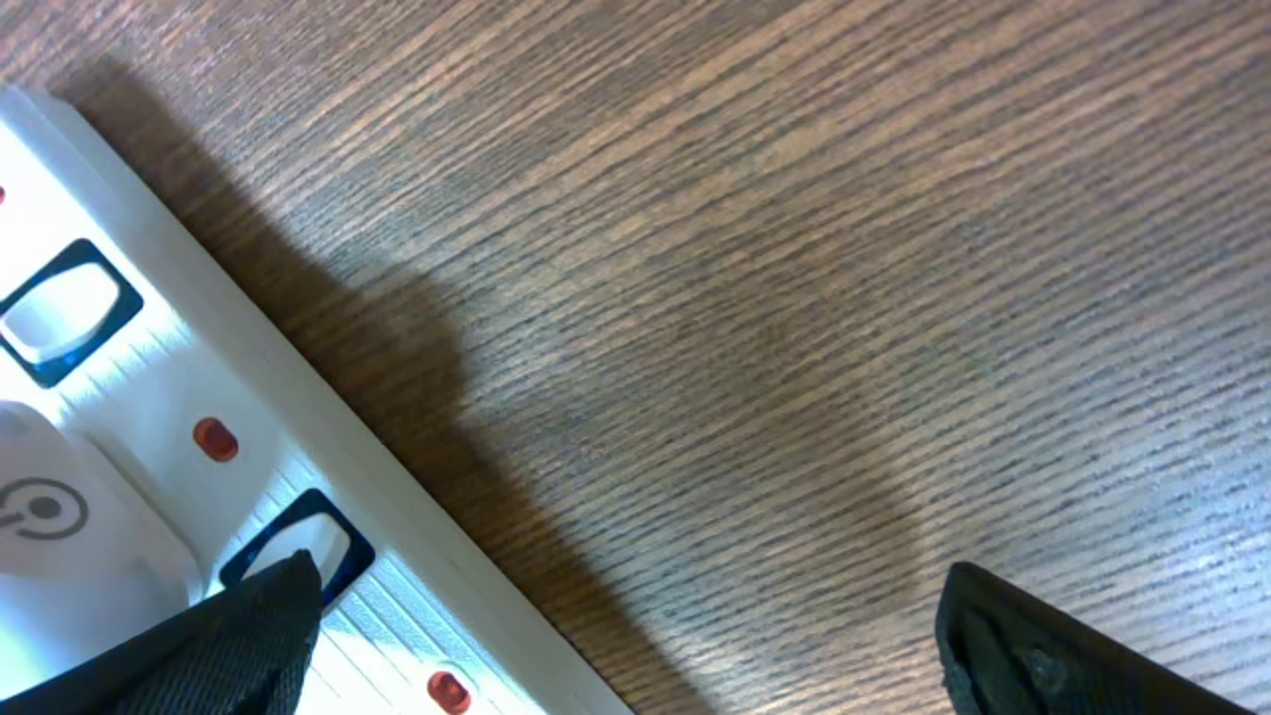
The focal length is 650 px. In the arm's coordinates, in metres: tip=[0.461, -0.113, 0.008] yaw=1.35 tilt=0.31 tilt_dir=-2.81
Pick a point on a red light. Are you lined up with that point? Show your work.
Red light: pixel (213, 437)
Spot straight below the gripper: (645, 541)
Error right in the image ≈ -0.069 m
Error up in the image ≈ 0.019 m
Image right, in the arm's axes = (cos(yaw), sin(yaw)) = (cos(1.35), sin(1.35)) = (0.219, 0.976)
Image up, in the arm's axes = (-sin(yaw), cos(yaw)) = (-0.976, 0.219)
Move = error right × image right + error up × image up = -0.069 × (0.219, 0.976) + 0.019 × (-0.976, 0.219) = (-0.034, -0.063) m
New position = tip + move = (0.461, -0.113) + (-0.034, -0.063) = (0.427, -0.176) m
Length of the move = √((-0.034)² + (-0.063)²) = 0.072 m
Lined up (within 0.02 m)? 0.072 ≥ 0.02, so no
